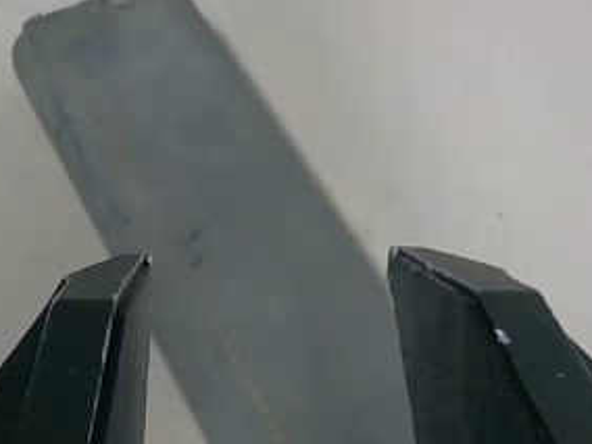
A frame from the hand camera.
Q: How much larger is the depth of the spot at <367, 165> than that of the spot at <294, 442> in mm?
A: 49 mm
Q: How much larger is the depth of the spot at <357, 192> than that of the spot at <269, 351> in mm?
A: 34 mm
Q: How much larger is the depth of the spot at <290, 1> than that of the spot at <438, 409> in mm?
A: 179 mm
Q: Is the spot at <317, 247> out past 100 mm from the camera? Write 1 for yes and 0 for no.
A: 1
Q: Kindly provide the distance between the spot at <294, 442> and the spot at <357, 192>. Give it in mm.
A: 76 mm
